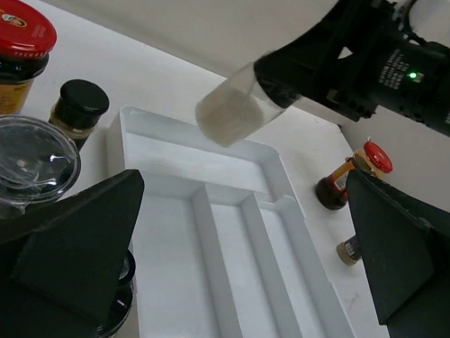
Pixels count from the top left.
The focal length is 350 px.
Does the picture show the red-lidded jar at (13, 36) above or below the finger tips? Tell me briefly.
In the picture, the red-lidded jar at (13, 36) is above the finger tips.

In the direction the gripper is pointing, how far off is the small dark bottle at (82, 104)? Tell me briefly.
Roughly 12.6 centimeters ahead of the tips.

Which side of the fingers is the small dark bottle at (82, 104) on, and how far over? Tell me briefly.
13.9 centimeters left, roughly.

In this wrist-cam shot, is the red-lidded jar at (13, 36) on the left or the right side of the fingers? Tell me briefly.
Going by the photo, left.

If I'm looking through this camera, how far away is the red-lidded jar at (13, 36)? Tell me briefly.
About 25.1 centimeters.

